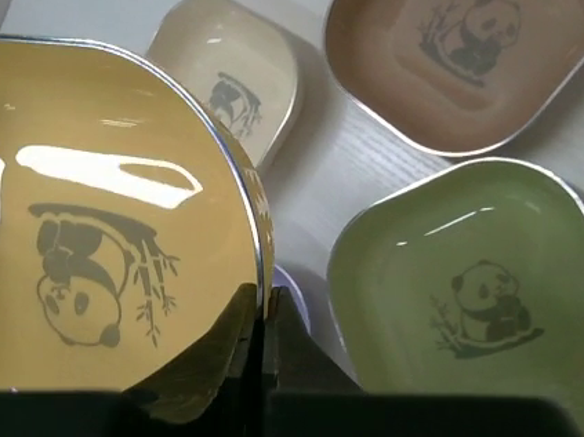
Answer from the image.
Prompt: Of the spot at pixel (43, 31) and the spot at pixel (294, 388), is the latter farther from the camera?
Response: No

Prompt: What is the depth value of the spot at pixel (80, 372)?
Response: ~7.1in

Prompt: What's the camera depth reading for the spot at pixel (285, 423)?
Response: ~1.3in

